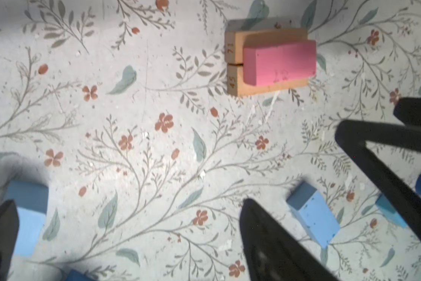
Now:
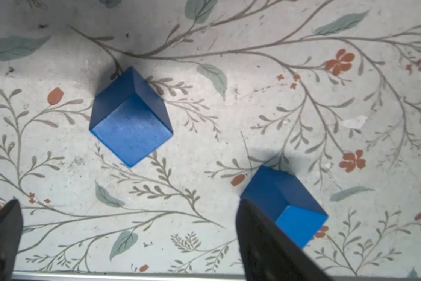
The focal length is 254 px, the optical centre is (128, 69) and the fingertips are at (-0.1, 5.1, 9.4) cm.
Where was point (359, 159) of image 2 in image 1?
[239, 266]
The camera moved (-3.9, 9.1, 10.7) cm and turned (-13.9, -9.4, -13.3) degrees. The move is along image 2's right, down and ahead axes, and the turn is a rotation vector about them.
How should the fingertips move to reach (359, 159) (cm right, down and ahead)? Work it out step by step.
Match in image 1: (239, 266)
Lens distortion: small
Corrected for the turn = (239, 266) rotated by (13.9, 9.4, 13.3) degrees = (231, 213)
Disparity in x = 231 − 359 = -128 px
Pixels from centre = 231 − 128 = 103 px
Depth = (focal length × move right − pixels from centre × move ahead) / disparity = (254 × (-3.9) − 103 × 10.7) / (-128) = (-990.6 − 1102.1) / (-128) = -2092.7 / (-128) = 16.3 cm
Right of the camera ≈ 14.8 cm
Down from the camera ≈ 5.4 cm
Offset = (right, down, depth) − fingertips = (14.8, 5.4, 16.3) − (-0.1, 5.1, 9.4) = (14.9, 0.3, 6.9) cm
Between the fingers? no
